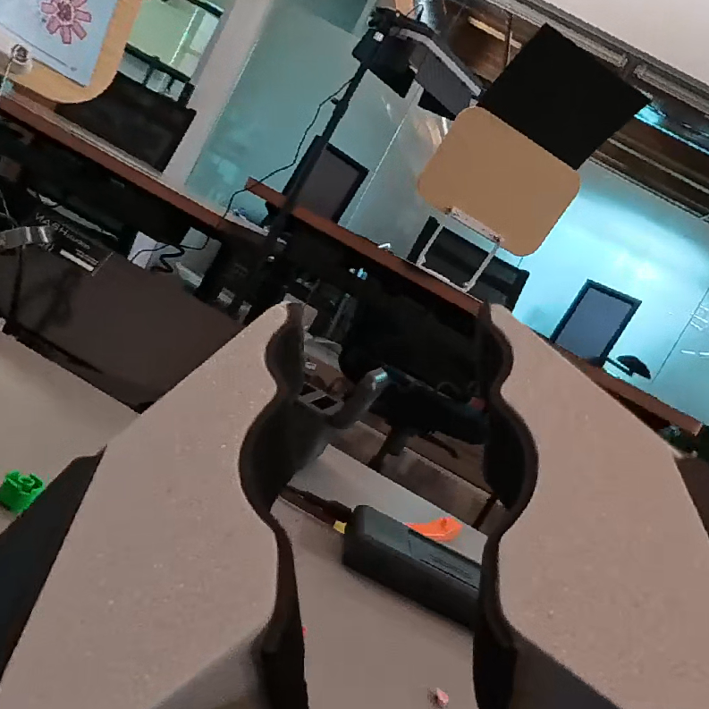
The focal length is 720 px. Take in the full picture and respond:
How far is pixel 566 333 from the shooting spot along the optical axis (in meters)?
2.548

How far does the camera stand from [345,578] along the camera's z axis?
398 mm

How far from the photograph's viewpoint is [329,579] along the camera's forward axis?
0.389 metres

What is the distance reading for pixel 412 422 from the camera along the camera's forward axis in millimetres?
2299

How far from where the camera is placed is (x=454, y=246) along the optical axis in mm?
2689

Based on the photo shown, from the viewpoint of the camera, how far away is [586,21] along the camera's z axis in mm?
3674

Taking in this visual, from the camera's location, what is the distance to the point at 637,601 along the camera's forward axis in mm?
72

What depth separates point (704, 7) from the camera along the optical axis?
3.570 m

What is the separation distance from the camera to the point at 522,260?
3.904 meters
